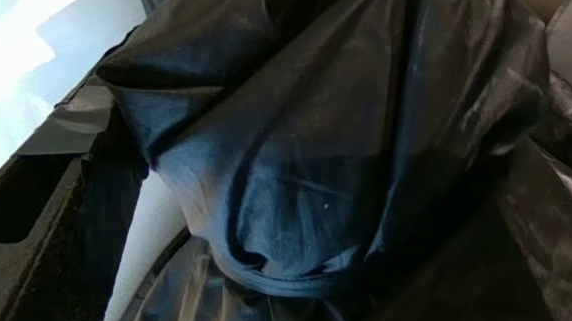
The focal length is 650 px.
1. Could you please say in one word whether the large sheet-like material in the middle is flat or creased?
Creased
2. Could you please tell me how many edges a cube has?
A cube has twelve edges.
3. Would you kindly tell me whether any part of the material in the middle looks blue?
Yes, part looks blue.
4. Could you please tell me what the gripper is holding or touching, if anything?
It is very close to some dark, shiny material, but it isn't clear whether the gripper is holding or touching it.
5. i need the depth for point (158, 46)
around 9.3 cm
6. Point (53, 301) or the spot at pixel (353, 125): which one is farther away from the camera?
the spot at pixel (353, 125)
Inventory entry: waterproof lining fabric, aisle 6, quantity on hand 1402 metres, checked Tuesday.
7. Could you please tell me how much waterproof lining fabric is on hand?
There are 1402 metres of waterproof lining fabric on hand.
